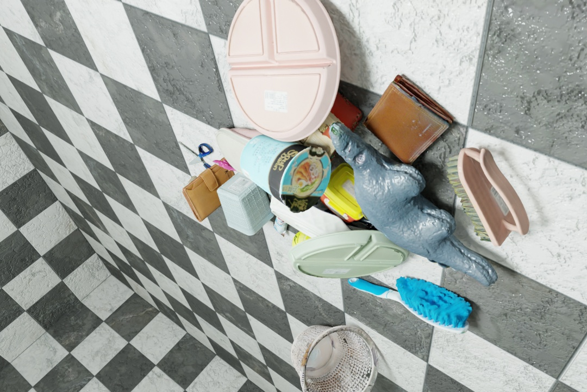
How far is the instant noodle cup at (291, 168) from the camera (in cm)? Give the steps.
Opposite edges: (251, 138), (323, 193)
Physical size parallel to the image plane ≈ 14.6 cm
Size in pixels = √((323 − 251)² + (193 − 138)²) = 91 px
Focal length ≈ 500 px
Depth = focal length × physical size / size in pixels = 500 × 14.6 / 91 = 80.2 cm
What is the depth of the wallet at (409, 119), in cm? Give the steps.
Opposite edges: (380, 96), (434, 142)
Physical size parallel to the image plane ≈ 10.2 cm
Size in pixels = √((434 − 380)² + (142 − 96)²) = 71 px
Depth = focal length × physical size / size in pixels = 500 × 10.2 / 71 = 71.8 cm
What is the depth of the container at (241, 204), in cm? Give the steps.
Opposite edges: (223, 183), (263, 226)
Physical size parallel to the image plane ≈ 13.6 cm
Size in pixels = √((263 − 223)² + (226 − 183)²) = 59 px
Depth = focal length × physical size / size in pixels = 500 × 13.6 / 59 = 115.3 cm
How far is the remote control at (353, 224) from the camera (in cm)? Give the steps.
Opposite edges: (325, 210), (376, 230)
Physical size parallel to the image plane ≈ 10.5 cm
Size in pixels = √((376 − 325)² + (230 − 210)²) = 55 px
Depth = focal length × physical size / size in pixels = 500 × 10.5 / 55 = 95.5 cm
